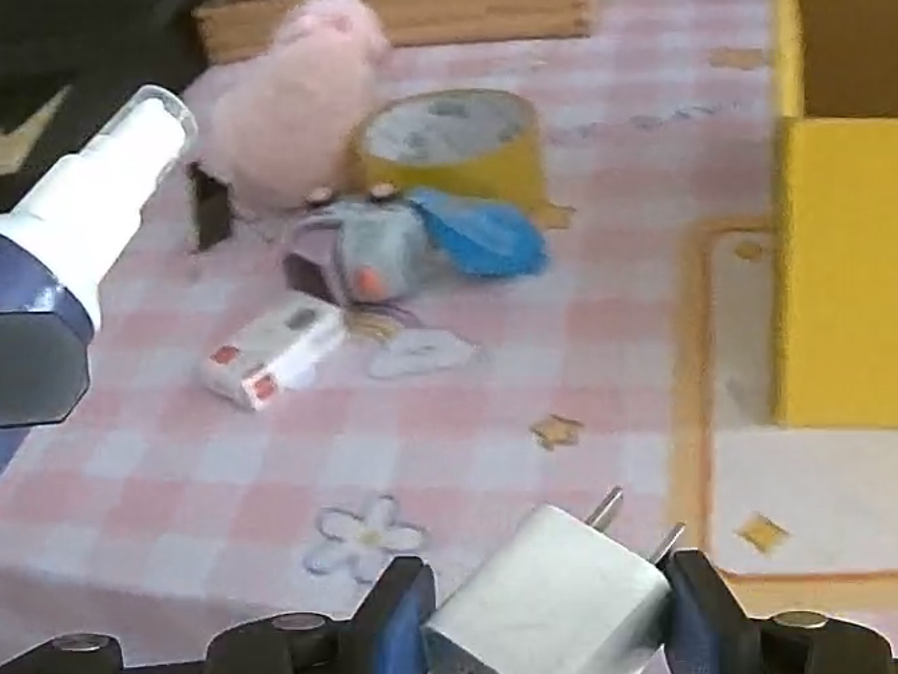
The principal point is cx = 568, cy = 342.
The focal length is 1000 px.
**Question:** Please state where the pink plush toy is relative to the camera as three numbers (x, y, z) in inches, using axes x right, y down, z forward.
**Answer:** (-4.8, -4.2, 17.6)

